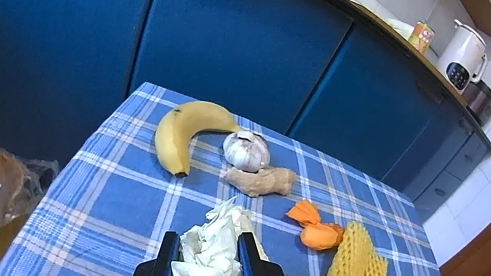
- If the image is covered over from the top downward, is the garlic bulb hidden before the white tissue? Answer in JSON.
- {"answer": "yes"}
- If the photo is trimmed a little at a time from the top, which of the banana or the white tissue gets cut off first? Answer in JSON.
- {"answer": "the banana"}
